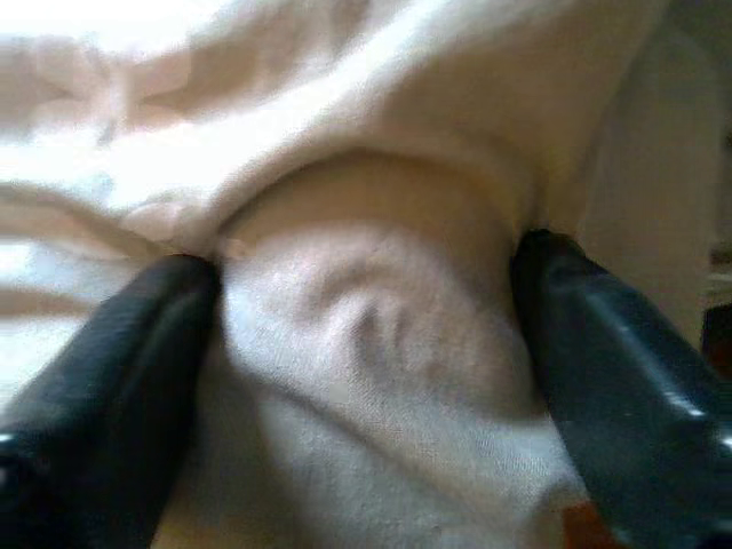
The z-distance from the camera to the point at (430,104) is 2.7 in.
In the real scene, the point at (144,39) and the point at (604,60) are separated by 3.0 in, point to point.
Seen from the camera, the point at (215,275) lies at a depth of 3.4 in.
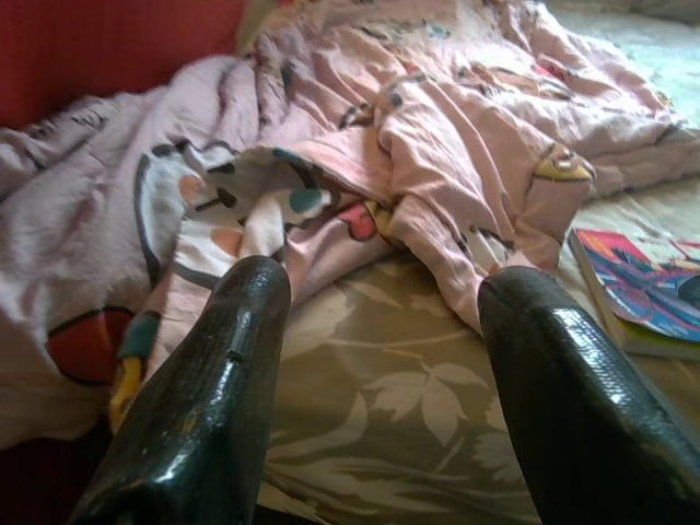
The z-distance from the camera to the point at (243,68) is 24.7 in.
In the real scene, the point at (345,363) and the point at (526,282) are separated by 10.1 in, point to point.
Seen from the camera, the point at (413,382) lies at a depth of 12.9 in.
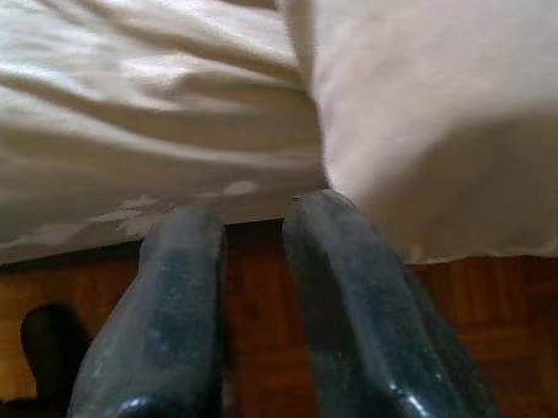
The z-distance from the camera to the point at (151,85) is 9.7 in.
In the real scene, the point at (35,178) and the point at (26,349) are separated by 20.2 in, point to point.
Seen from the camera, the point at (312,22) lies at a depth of 8.0 in.
